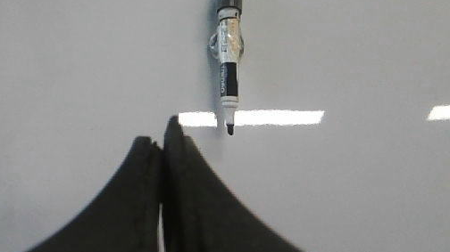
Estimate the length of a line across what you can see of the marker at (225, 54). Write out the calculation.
Actual span ≈ 2.5 cm
Endpoints: (213, 54), (241, 54)
Apparent span = 241 - 213 = 28 px
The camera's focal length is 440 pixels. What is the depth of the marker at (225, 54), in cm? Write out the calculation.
Depth = focal length · actual span / apparent span = 440 · 2.5 / 28 = 39.3 cm
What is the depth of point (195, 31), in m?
0.390
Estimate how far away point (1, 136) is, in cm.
36.8
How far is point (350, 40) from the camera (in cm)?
39.2
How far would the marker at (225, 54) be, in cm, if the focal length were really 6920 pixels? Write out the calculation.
Depth = focal length · actual span / apparent span = 6920 · 2.5 / 28 = 617.9 cm
